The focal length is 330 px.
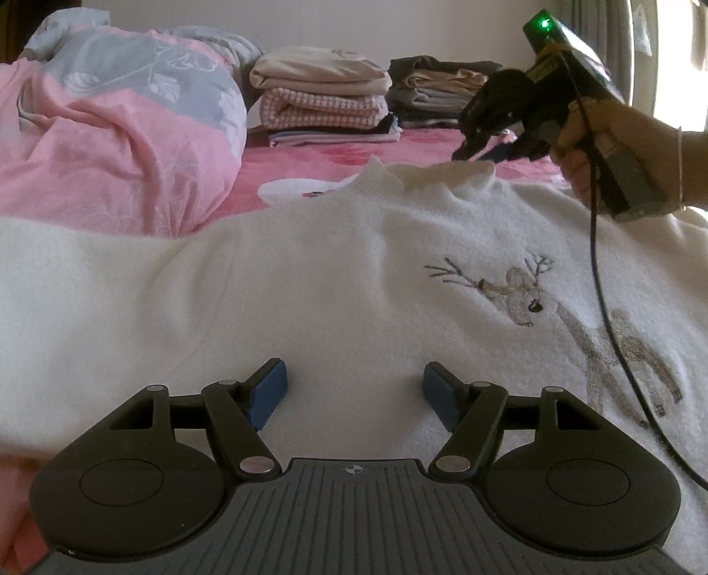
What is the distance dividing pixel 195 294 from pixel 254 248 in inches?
2.31

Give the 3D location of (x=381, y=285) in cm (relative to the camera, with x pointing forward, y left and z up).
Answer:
(20.5, -1.5, 0.2)

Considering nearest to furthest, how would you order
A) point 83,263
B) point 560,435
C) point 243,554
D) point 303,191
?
point 243,554, point 560,435, point 83,263, point 303,191

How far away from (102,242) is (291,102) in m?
0.440

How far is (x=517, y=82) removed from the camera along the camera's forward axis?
211mm

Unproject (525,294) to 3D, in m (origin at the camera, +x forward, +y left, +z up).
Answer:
(0.199, -0.112, -0.005)

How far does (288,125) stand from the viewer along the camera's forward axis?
1.752 ft

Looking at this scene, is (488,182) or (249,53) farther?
(249,53)

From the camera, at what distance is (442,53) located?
3.818ft

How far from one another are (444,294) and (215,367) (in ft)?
0.453

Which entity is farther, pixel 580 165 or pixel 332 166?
pixel 332 166

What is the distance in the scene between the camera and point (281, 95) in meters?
0.491

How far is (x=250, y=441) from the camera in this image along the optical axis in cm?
6.7

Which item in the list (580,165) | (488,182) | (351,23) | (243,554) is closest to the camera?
(243,554)

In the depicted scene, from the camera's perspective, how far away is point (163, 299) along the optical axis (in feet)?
0.614

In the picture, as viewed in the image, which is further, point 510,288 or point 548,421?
point 510,288

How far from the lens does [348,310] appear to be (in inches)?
7.35

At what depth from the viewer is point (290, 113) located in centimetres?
52.4

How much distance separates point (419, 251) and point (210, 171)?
0.784ft

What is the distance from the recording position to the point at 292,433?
12.8 cm

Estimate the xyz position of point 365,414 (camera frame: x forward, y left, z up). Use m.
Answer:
(0.136, -0.004, -0.055)

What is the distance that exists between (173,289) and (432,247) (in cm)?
18.7

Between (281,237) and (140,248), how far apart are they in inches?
4.33
